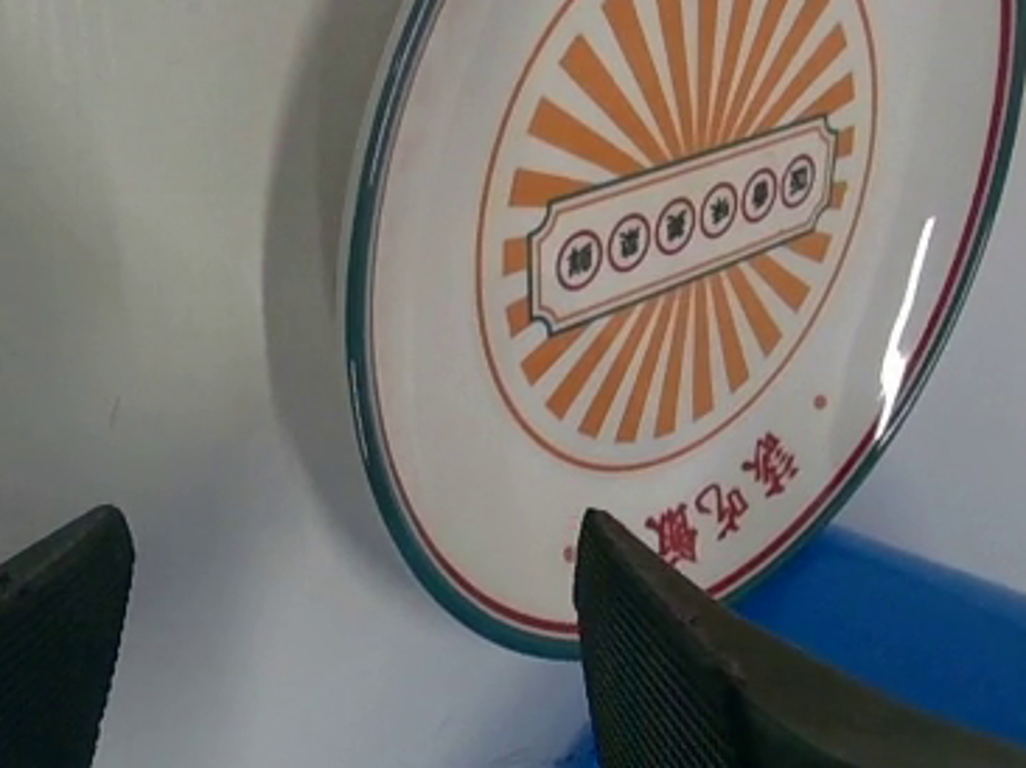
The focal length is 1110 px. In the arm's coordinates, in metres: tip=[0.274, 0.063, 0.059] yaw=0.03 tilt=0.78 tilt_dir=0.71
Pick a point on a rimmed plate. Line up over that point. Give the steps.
Rimmed plate: at (685, 155)
Spot straight below the gripper: (179, 408)
Offset right in the image ≈ 0.114 m
Offset up in the image ≈ 0.030 m
Image right, in the arm's axes = (cos(yaw), sin(yaw)) = (cos(0.03), sin(0.03)) = (1.000, 0.030)
Image up, in the arm's axes = (-sin(yaw), cos(yaw)) = (-0.030, 1.000)
Move = offset right × image right + offset up × image up = 0.114 × (1.000, 0.030) + 0.030 × (-0.030, 1.000) = (0.113, 0.033) m
New position = tip + move = (0.274, 0.063) + (0.113, 0.033) = (0.387, 0.096) m
Distance to move = √(0.113² + 0.033²) = 0.118 m
Lined up before the move (within 0.02 m)? 0.118 ≥ 0.02, so no
